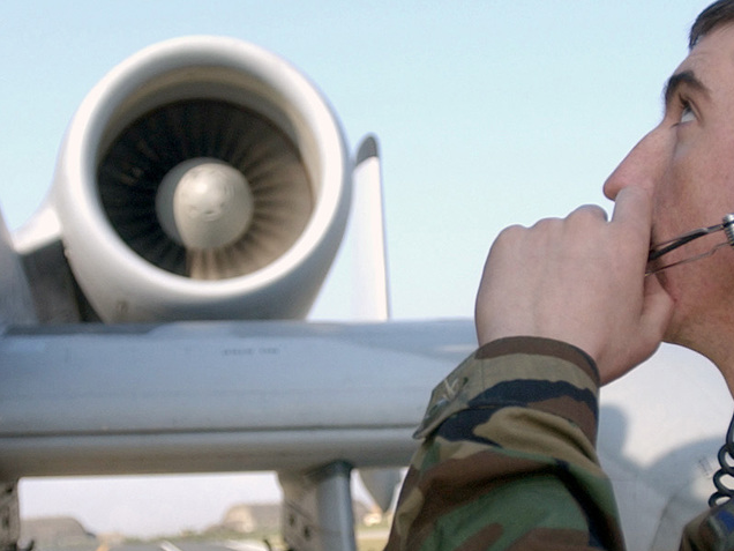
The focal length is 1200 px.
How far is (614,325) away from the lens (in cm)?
90

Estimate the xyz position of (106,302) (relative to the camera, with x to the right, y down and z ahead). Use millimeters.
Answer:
(-1114, 116, 5153)

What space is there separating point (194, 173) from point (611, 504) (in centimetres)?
456

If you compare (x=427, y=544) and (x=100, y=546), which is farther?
(x=100, y=546)

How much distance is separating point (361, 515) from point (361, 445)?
4049cm

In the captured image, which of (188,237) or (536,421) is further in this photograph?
(188,237)

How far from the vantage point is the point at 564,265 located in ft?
2.99

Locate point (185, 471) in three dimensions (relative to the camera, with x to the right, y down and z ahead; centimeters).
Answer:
(-68, 74, 447)

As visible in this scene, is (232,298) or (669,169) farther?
(232,298)

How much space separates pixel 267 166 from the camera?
542 cm

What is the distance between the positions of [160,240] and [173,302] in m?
0.64

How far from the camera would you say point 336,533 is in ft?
15.4

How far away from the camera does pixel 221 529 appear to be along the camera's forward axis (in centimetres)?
7257

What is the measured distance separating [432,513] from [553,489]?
0.09 metres

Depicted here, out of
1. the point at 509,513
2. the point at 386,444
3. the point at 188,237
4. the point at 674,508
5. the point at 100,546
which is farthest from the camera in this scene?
the point at 100,546

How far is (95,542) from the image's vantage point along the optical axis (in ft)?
197

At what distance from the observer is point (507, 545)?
2.44 feet

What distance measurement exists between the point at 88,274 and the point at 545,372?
4439 mm

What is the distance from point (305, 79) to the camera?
5.15m

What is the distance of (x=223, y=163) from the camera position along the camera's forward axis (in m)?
5.43

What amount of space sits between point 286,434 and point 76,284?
196 centimetres

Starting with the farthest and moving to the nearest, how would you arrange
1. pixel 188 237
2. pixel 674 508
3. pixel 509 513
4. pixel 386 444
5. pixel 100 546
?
pixel 100 546
pixel 188 237
pixel 386 444
pixel 674 508
pixel 509 513

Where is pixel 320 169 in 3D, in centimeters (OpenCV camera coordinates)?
(-20, -45, 512)
